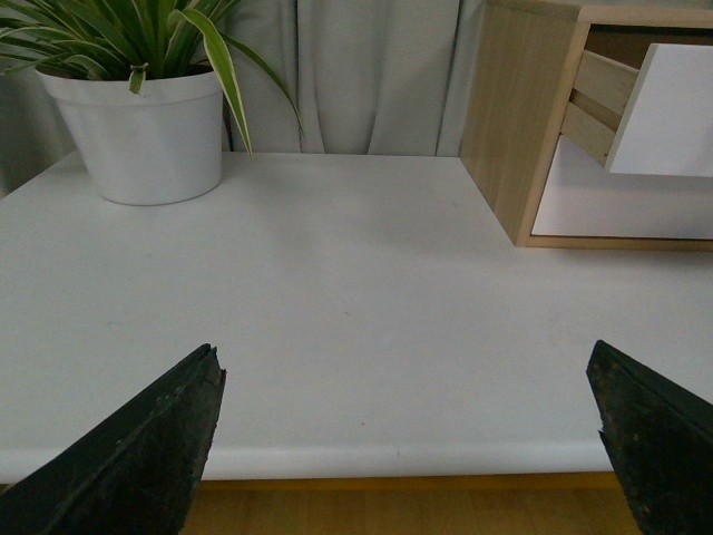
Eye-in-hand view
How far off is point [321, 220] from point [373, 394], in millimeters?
around 246 millimeters
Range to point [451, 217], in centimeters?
around 49.5 centimeters
